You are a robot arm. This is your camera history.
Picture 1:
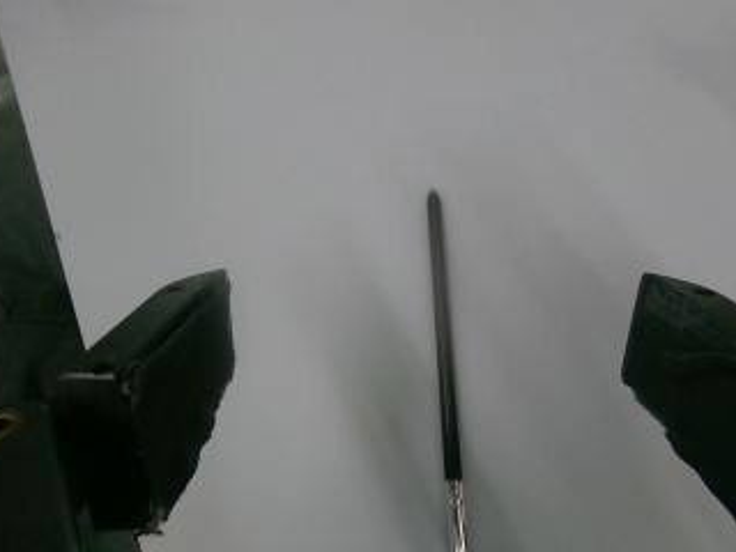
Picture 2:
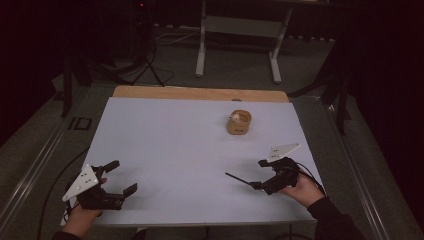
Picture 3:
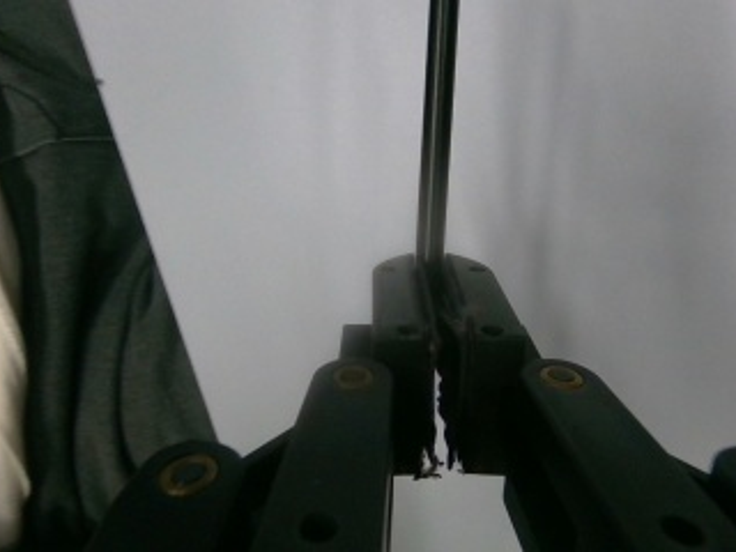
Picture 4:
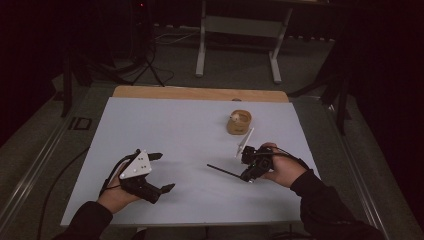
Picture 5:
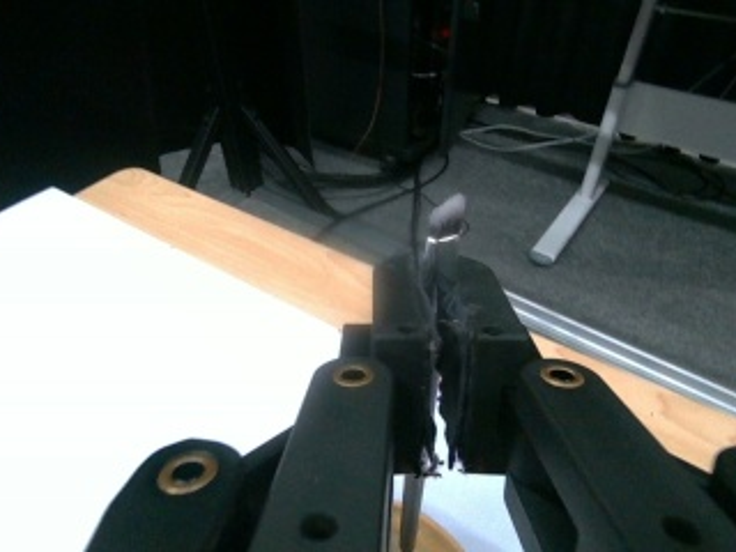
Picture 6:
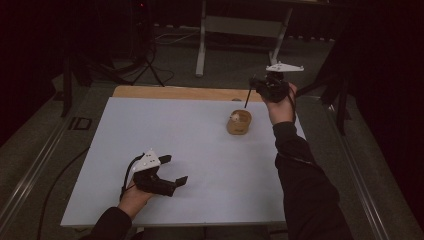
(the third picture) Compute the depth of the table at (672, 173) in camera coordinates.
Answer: 16.5cm
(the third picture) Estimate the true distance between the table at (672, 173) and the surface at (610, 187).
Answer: 2.0cm
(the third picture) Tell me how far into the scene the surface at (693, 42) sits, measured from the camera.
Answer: 16.1cm
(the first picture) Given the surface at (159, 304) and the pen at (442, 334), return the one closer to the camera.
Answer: the surface at (159, 304)
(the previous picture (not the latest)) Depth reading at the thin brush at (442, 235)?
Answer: 10.1cm
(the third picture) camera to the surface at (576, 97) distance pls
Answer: 16.9cm
